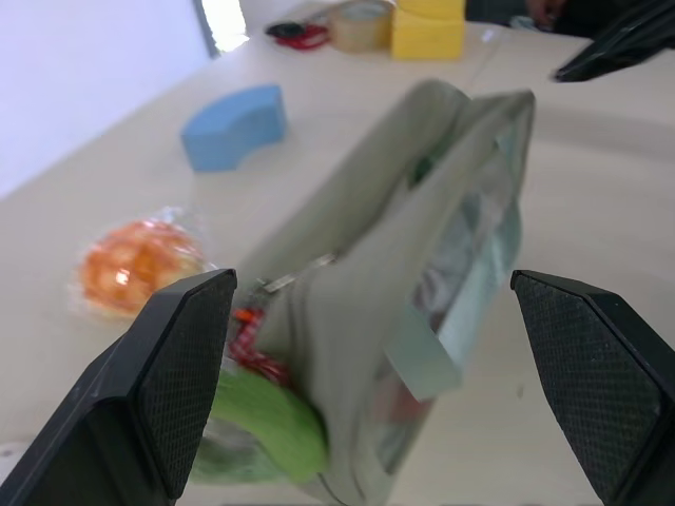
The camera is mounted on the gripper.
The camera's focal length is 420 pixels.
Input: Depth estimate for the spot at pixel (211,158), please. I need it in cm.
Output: 45.8
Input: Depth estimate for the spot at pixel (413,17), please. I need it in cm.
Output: 59.1
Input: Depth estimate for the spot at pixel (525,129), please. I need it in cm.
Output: 26.0
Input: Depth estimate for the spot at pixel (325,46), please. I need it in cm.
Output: 67.0
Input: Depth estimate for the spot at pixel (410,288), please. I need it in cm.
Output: 15.9
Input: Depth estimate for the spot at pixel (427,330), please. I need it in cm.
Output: 18.4
